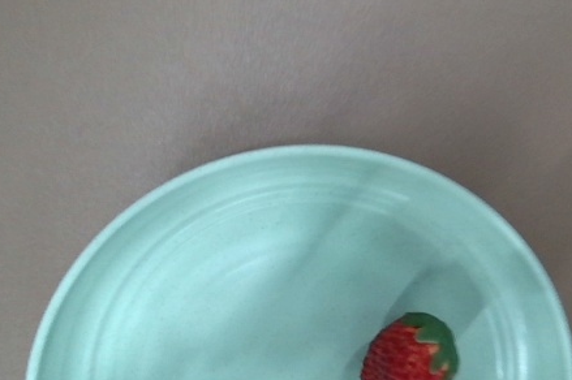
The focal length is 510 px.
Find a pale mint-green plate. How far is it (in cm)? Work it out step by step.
Pixel: (227, 306)
Edges: (37, 338), (570, 338)
Span in pixels = 570 − 37 = 533 px
Physical span ≈ 18.8 cm
Depth = focal length × physical span / span in pixels = 510 × 18.8 / 533 = 18.0 cm
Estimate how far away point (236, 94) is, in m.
0.19
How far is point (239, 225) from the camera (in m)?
0.19
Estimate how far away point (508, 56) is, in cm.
19.4
